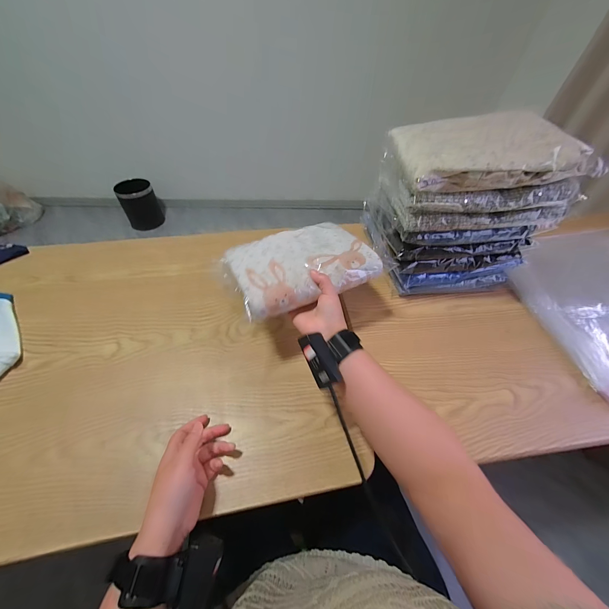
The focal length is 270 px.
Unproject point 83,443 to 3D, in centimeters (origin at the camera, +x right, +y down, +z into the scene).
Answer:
(-31.8, 20.0, 38.6)

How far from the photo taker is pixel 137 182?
5.917 feet

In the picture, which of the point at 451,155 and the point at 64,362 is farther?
the point at 64,362

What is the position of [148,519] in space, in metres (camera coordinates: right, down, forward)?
(-0.166, 0.230, 0.286)

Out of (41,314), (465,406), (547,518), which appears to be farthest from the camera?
(547,518)

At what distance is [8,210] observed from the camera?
1.810 m

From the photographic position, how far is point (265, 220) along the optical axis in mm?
2105

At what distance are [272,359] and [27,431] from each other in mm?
362

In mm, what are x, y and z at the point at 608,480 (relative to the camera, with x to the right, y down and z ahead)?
(1155, 670, 1018)

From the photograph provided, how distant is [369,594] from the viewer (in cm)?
21.5

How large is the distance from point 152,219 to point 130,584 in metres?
2.219

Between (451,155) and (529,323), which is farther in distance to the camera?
(529,323)

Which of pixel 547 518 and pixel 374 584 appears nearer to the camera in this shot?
pixel 374 584

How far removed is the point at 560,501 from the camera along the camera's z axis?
1020 millimetres

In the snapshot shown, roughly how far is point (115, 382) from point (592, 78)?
187.7 centimetres

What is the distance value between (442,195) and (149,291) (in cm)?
58.0

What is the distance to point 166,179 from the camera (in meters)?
2.096

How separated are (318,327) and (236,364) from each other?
18.0 centimetres

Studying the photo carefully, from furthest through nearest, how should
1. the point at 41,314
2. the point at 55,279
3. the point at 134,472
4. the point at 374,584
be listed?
the point at 55,279 → the point at 41,314 → the point at 134,472 → the point at 374,584

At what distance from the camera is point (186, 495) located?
0.302 metres

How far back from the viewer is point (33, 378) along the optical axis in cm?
44.3

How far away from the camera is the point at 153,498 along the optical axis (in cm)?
29.8

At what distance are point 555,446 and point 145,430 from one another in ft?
2.018
